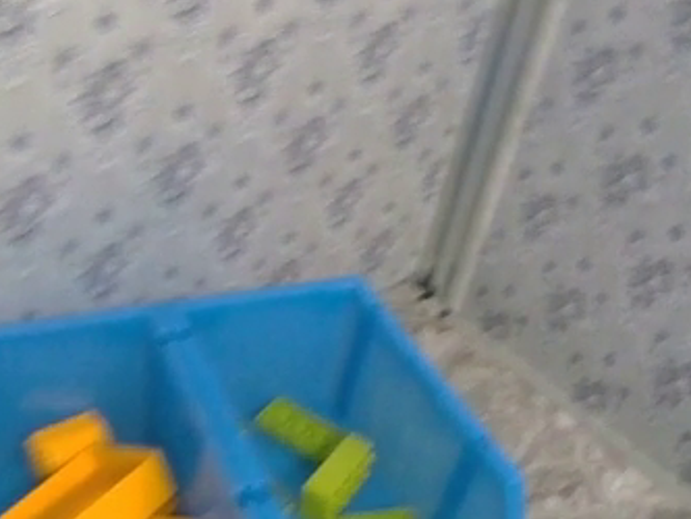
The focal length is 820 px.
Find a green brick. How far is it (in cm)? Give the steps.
Position in the image: (301, 430)
Edges: (264, 409), (333, 448)
Span in pixels = sqrt((333 - 264)^2 + (448 - 409)^2) = 79 px
Real span ≈ 6.0 cm
Depth = focal length * real span / span in pixels = 820 * 6.0 / 79 = 62.3 cm
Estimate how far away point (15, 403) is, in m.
0.54
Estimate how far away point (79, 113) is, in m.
0.50
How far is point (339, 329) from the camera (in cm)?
60.1
